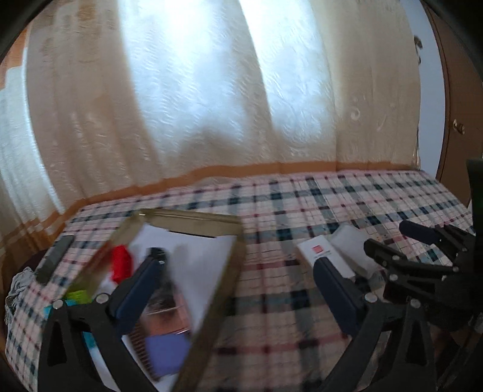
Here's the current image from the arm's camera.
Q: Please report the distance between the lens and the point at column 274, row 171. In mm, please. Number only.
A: 420
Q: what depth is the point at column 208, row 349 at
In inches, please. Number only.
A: 5.2
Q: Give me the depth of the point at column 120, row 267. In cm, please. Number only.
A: 20.0
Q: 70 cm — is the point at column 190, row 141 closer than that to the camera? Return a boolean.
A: True
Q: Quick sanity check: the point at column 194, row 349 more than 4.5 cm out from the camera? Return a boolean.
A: True
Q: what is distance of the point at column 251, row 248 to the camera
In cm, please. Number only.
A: 25.7
